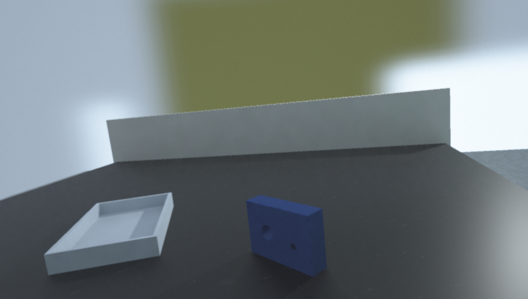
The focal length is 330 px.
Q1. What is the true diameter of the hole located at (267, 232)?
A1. 1.6 cm

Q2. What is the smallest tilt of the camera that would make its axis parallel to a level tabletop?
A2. 9°

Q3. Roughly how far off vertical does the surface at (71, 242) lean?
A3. 1°

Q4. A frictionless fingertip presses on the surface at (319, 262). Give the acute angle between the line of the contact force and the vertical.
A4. 90°

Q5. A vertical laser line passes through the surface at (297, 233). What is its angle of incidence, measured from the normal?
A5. 90°

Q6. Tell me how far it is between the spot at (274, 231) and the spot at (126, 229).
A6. 24.4 cm

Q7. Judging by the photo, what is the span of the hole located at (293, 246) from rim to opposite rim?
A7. 0.7 cm

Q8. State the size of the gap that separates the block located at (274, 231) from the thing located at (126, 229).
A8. 10.9 cm

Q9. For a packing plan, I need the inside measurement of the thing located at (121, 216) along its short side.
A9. 11.0 cm

